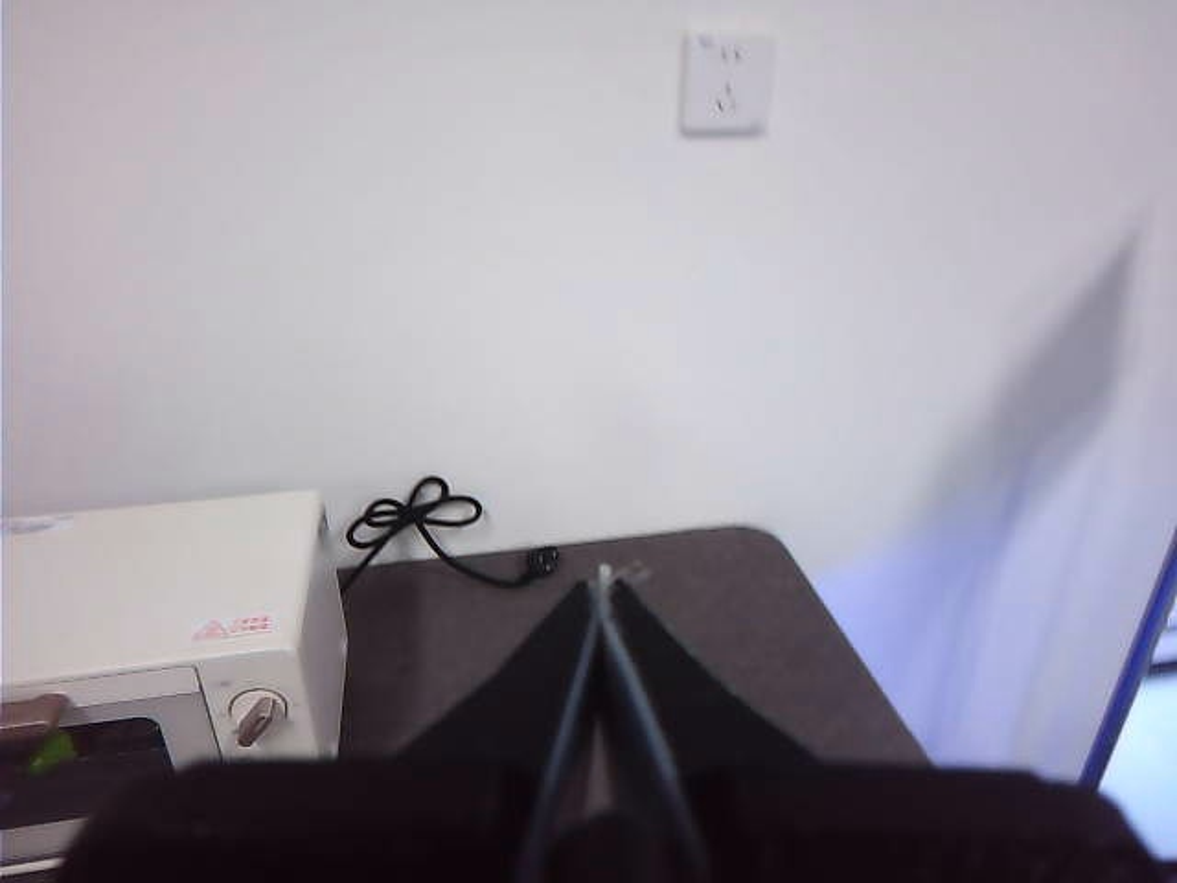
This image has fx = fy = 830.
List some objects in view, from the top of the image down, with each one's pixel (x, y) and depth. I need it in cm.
1. white wall socket: [727, 78], 79.5 cm
2. black power cord: [383, 519], 91.2 cm
3. white toaster oven: [142, 641], 54.8 cm
4. green object: [57, 749], 55.7 cm

